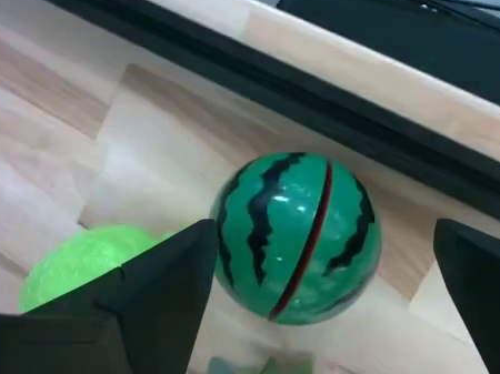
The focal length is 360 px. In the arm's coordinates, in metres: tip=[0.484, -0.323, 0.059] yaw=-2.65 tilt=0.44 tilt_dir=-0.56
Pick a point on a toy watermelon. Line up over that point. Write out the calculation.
Toy watermelon: at (295, 238)
Spot straight below the gripper: (337, 234)
Offset right in the picture: about -0.012 m
Offset up in the picture: about -0.001 m
Picture right, in the arm's axes = (cos(yaw), sin(yaw)) = (cos(-2.65), sin(-2.65)) = (-0.882, -0.472)
Picture up, in the arm's axes = (-sin(yaw), cos(yaw)) = (0.472, -0.882)
Move = offset right * picture right + offset up * picture up = -0.012 * (-0.882, -0.472) + (-0.001) * (0.472, -0.882) = (0.010, 0.007) m
New position = tip + move = (0.484, -0.323) + (0.010, 0.007) = (0.494, -0.316) m
Distance to move = sqrt(0.010^2 + 0.007^2) = 0.012 m
Lined up to begin with (within 0.02 m)? 0.012 < 0.02, so yes
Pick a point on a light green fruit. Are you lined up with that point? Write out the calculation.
Light green fruit: at (87, 265)
Spot straight below the gripper: (337, 234)
Offset right in the picture: about -0.099 m
Offset up in the picture: about -0.017 m
Picture right, in the arm's axes = (cos(yaw), sin(yaw)) = (cos(-2.65), sin(-2.65)) = (-0.882, -0.472)
Picture up, in the arm's axes = (-sin(yaw), cos(yaw)) = (0.472, -0.882)
Move = offset right * picture right + offset up * picture up = -0.099 * (-0.882, -0.472) + (-0.017) * (0.472, -0.882) = (0.079, 0.062) m
New position = tip + move = (0.484, -0.323) + (0.079, 0.062) = (0.563, -0.261) m
Distance to move = sqrt(0.079^2 + 0.062^2) = 0.100 m
Lined up (within 0.02 m)? 0.100 >= 0.02, so no
